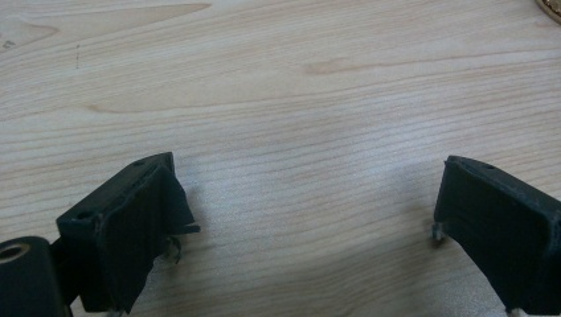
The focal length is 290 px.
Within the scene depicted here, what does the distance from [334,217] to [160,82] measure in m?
0.09

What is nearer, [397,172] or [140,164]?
[140,164]

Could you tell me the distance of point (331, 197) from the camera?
100 millimetres

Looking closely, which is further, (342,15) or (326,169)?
(342,15)

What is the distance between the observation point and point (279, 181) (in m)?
0.10

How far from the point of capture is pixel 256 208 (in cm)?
9.9

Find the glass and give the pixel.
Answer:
(552, 7)

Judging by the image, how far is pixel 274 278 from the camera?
0.292ft

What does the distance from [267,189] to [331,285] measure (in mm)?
37

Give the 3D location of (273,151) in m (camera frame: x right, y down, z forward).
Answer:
(-0.002, -0.003, 0.108)

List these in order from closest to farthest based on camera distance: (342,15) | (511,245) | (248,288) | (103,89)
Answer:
(511,245), (248,288), (103,89), (342,15)

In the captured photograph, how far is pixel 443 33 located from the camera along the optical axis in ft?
0.45

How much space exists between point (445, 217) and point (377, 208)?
21mm

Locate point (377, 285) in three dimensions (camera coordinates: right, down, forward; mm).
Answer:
(31, 40, 88)

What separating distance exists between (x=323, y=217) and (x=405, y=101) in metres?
0.06

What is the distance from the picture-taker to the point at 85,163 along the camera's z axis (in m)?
0.10

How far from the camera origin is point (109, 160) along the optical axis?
0.346ft

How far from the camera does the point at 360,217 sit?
0.10 metres
